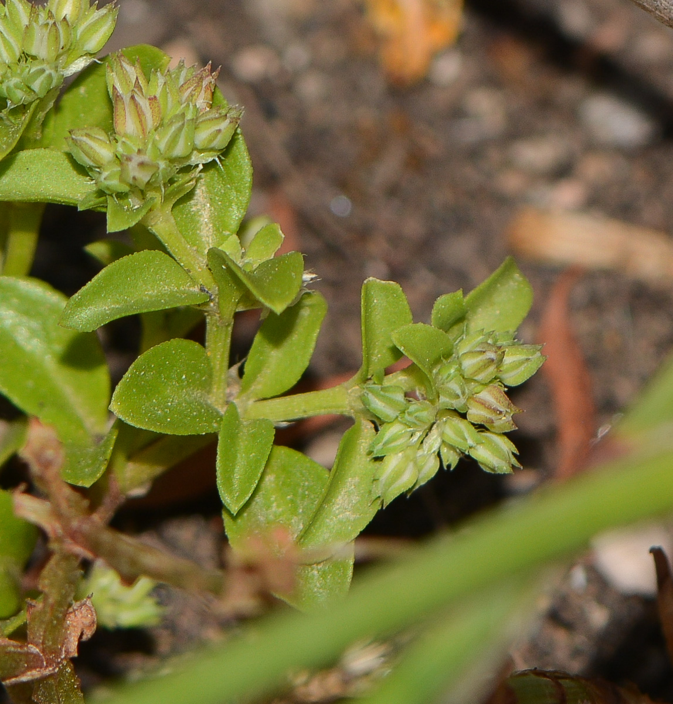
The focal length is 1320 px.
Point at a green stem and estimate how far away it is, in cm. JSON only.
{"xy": [303, 405], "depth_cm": 7.4}
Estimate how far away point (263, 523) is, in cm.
7.4
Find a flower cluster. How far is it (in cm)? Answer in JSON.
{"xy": [451, 414], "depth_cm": 7.1}
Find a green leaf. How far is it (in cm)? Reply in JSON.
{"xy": [291, 514], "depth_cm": 7.5}
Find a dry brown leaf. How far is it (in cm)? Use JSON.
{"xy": [567, 379], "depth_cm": 10.3}
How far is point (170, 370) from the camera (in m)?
0.071
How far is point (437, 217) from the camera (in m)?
0.109
